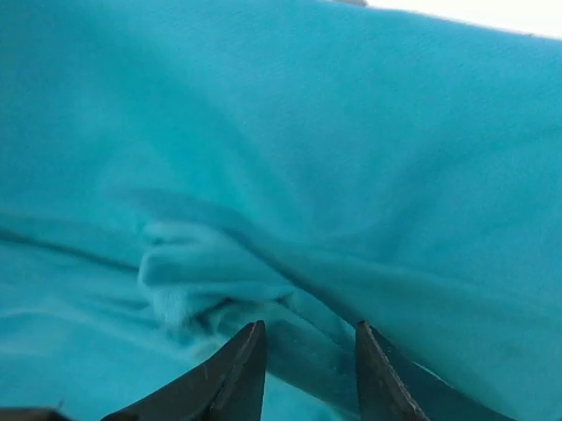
How far must the fingertips go to be at the teal cloth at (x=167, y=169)? [cm] Answer in a sentence. -> The teal cloth sits 9.1 cm from the gripper's fingertips.
